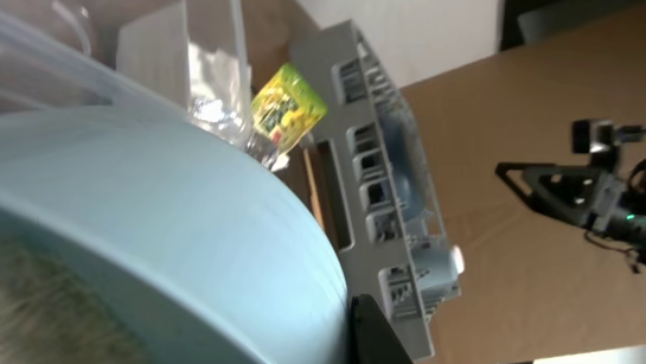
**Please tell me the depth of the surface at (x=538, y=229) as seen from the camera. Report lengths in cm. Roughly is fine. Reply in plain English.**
Somewhere near 98 cm.

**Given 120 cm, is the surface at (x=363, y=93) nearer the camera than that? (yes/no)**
Yes

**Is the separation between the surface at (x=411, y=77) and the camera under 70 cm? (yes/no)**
No

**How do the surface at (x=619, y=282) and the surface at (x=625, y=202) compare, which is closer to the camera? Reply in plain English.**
Pretty sure it's the surface at (x=625, y=202).

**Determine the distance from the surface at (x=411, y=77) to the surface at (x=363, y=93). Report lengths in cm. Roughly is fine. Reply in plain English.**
It's about 63 cm.

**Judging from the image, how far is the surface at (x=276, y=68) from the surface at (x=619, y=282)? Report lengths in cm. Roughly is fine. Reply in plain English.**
Around 96 cm.

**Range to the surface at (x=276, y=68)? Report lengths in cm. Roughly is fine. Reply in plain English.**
Depth: 51 cm.

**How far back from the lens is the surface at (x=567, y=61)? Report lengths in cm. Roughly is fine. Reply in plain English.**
The camera is 98 cm from the surface at (x=567, y=61).

